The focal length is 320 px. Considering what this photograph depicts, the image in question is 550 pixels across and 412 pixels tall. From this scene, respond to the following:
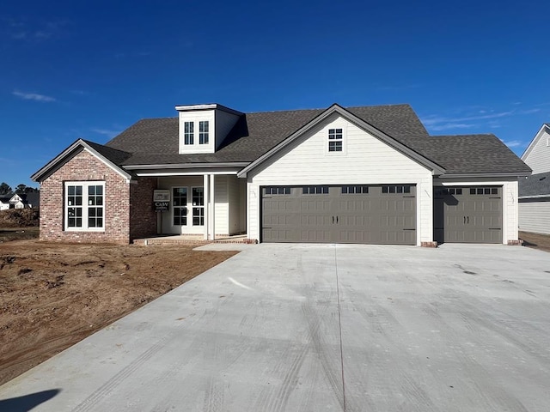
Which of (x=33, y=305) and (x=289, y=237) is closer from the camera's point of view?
(x=33, y=305)

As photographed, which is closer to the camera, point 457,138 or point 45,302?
point 45,302

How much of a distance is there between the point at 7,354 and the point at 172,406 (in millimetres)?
2639

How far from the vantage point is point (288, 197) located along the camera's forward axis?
13.9 meters

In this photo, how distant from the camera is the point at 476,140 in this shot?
1609 cm

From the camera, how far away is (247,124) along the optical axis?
61.0ft

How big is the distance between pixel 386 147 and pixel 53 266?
12280 mm

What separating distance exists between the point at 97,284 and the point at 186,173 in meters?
8.31

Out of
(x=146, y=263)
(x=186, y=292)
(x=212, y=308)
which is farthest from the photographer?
(x=146, y=263)

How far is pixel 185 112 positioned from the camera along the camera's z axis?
1675 cm

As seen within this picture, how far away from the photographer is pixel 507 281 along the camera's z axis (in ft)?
24.3

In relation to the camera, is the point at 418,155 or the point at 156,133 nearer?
the point at 418,155

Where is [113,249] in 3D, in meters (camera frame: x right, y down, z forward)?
(-6.46, 1.73, 12.91)

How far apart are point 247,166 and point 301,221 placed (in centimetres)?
323

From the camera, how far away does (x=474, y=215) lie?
13805 millimetres

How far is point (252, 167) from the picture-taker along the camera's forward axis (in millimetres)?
13766

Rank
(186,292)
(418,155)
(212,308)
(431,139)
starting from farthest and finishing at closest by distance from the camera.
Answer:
(431,139) > (418,155) > (186,292) > (212,308)

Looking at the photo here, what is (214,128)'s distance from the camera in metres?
16.3

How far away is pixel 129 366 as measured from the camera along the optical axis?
3525 millimetres

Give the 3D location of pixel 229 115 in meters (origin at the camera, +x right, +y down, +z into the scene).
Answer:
(-2.52, -4.97, 17.77)

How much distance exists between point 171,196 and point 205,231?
12.0ft

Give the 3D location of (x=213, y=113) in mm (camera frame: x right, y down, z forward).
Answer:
(-3107, -4671, 16375)

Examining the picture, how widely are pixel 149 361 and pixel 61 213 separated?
14.5 metres
